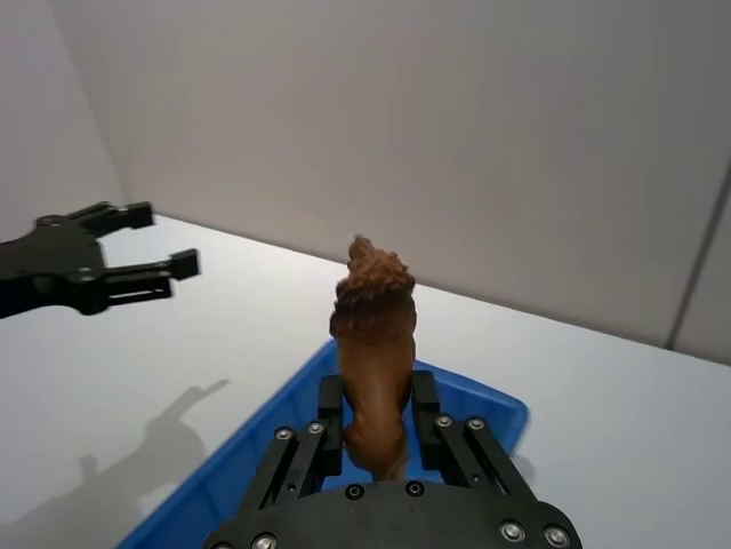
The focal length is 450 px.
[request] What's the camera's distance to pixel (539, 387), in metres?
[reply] About 0.423 metres
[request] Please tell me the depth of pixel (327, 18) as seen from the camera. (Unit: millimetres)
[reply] About 476 millimetres
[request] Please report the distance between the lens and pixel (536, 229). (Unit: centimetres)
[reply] About 46.4 centimetres
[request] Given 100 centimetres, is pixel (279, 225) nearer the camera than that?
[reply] Yes
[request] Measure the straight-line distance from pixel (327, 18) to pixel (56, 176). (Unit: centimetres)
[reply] About 58.7 centimetres
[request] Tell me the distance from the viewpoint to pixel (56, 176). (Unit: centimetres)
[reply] About 77.4 centimetres
